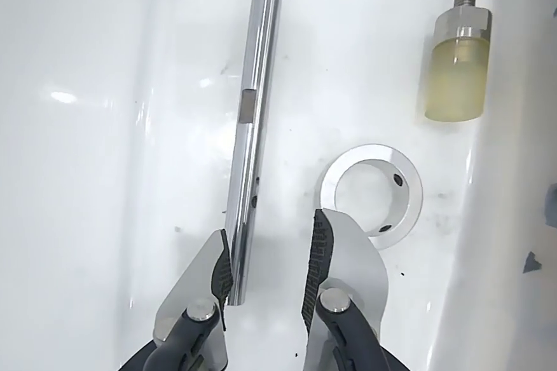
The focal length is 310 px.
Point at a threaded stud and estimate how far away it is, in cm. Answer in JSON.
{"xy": [457, 68], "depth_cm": 13.6}
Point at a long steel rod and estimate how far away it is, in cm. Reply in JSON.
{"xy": [254, 112], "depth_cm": 14.3}
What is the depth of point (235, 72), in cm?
14.6
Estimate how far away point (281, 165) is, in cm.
15.2
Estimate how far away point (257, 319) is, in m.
0.159
